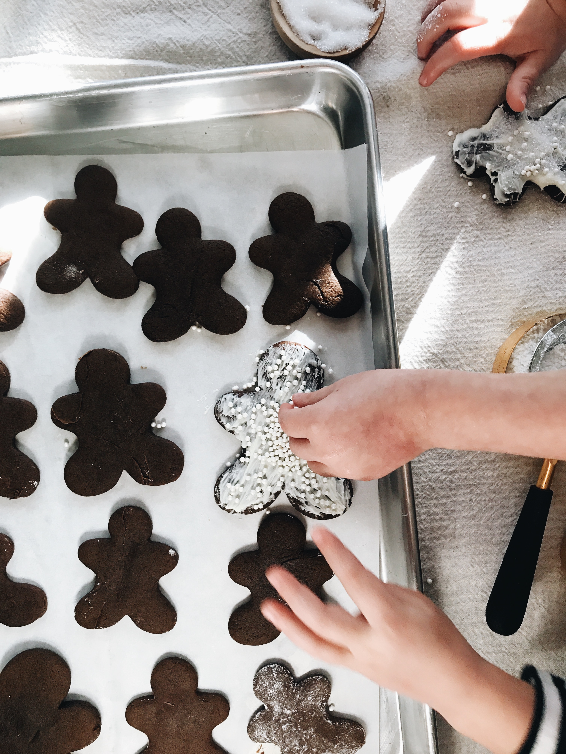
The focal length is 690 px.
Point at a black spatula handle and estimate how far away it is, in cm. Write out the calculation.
Location: (518, 565)
Edge pixels: (499, 632), (541, 489)
Apparent size = sqrt((541 - 499)**2 + (632 - 489)**2) = 149 px
Actual size ~ 9.2 cm
Depth = focal length * actual size / apparent size = 690 * 9.2 / 149 = 42.6 cm
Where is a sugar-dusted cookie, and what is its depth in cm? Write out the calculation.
Location: (273, 443)
Edge pixels: (270, 345), (275, 499)
Apparent size = sqrt((275 - 270)**2 + (499 - 345)**2) = 154 px
Actual size ~ 9.5 cm
Depth = focal length * actual size / apparent size = 690 * 9.5 / 154 = 42.6 cm
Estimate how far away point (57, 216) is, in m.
0.433
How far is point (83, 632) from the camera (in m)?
0.427
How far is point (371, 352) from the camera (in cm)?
44.4
